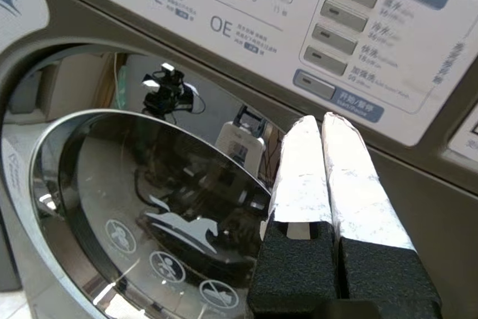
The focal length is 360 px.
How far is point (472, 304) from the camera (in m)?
0.316
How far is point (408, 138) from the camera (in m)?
0.244
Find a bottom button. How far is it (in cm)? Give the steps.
Location: (316, 85)
Edge pixels: (295, 76), (333, 94)
Apparent size = sqrt((333 - 295)^2 + (94 - 76)^2) = 42 px
Physical size ≈ 2.8 cm
Depth = focal length * physical size / apparent size = 360 * 2.8 / 42 = 24.0 cm
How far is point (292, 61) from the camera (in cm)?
24.2
